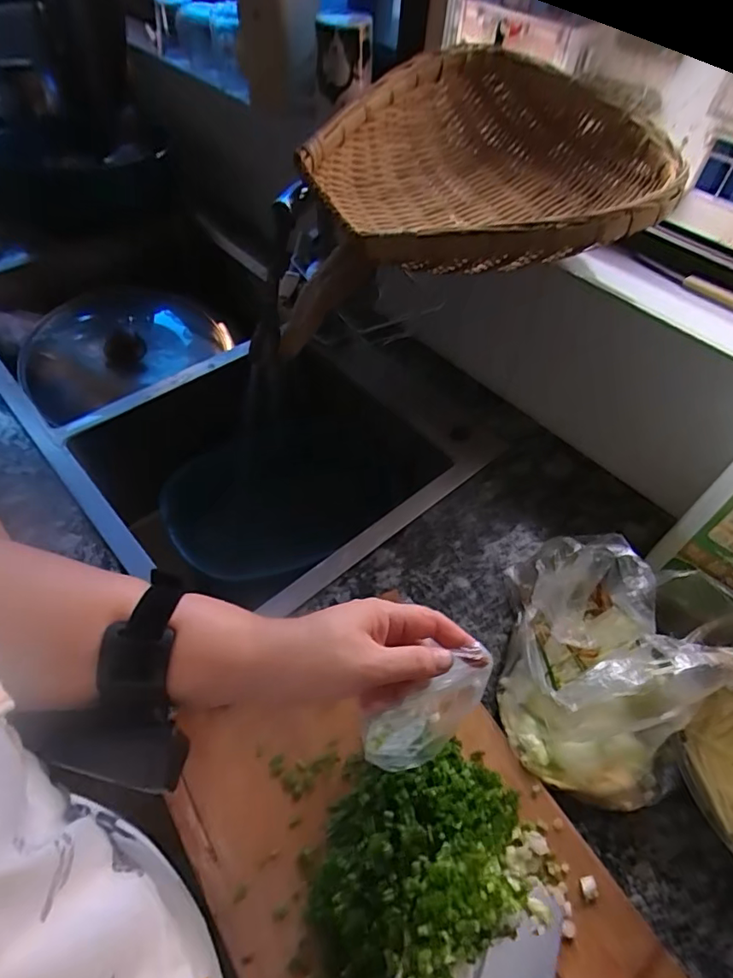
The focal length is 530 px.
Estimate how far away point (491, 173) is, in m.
0.531
